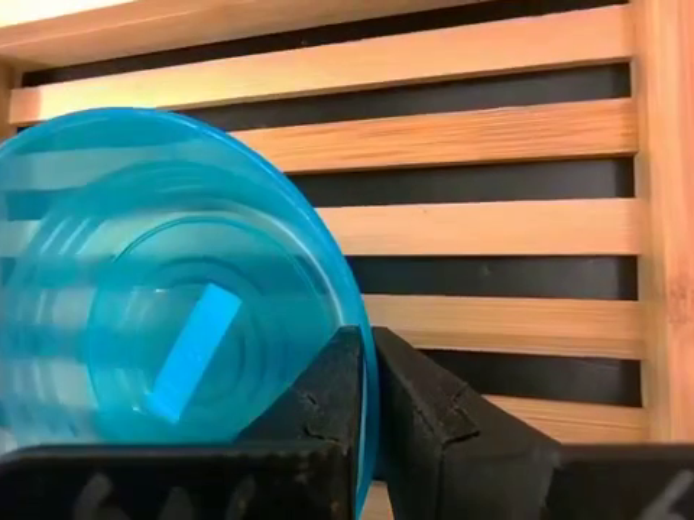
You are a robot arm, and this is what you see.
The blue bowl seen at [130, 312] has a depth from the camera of 13.6 cm.
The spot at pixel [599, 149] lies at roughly 12.6 cm from the camera.
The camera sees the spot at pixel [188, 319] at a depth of 13.5 cm.
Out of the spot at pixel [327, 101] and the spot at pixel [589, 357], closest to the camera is the spot at pixel [589, 357].
